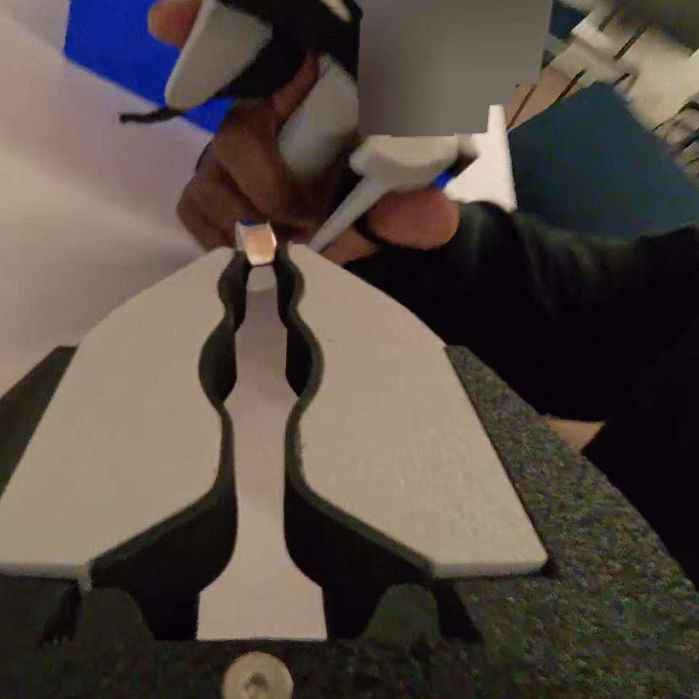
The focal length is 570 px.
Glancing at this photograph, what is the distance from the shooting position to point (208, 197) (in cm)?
23.3

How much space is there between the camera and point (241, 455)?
9.30 inches

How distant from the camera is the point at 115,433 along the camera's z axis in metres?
0.077

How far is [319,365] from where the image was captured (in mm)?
94

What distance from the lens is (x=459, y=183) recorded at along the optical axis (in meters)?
0.593

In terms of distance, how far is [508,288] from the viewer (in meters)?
0.327

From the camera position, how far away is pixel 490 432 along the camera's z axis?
0.286 ft

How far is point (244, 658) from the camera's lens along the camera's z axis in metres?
0.054
